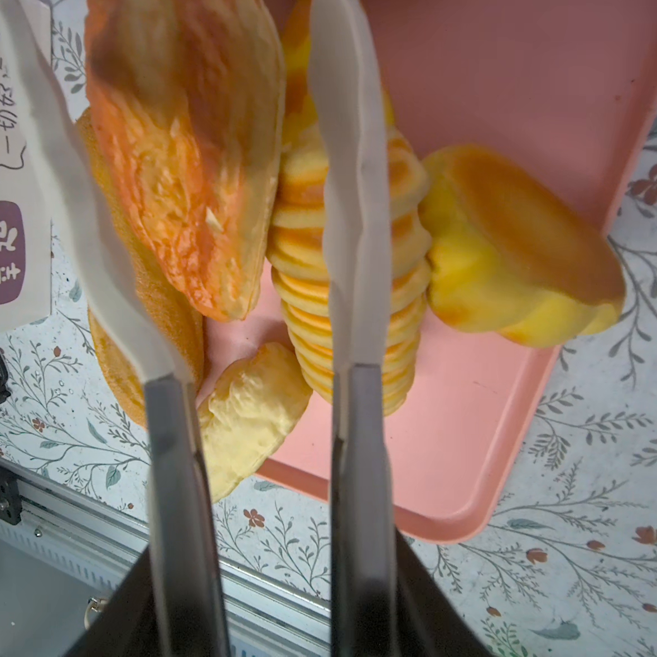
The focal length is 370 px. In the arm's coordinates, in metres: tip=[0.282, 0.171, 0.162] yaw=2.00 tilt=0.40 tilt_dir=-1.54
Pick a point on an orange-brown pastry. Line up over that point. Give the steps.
Orange-brown pastry: pixel (188, 179)
Going straight down, the gripper lands at: (364, 327)
Gap right in the picture ≈ -0.045 m
Gap up in the picture ≈ 0.079 m
Picture right, in the arm's axes = (cos(yaw), sin(yaw)) = (cos(2.00), sin(2.00)) = (-0.416, 0.909)
Picture up, in the arm's axes = (-sin(yaw), cos(yaw)) = (-0.909, -0.416)
Move = gap right × picture right + gap up × picture up = -0.045 × (-0.416, 0.909) + 0.079 × (-0.909, -0.416) = (-0.053, -0.074) m
Goal = tip + move = (0.282, 0.171) + (-0.053, -0.074) = (0.229, 0.097) m
Length of the move = √((-0.053)² + (-0.074)²) = 0.091 m
Already lined up (within 0.02 m)? 0.091 ≥ 0.02, so no
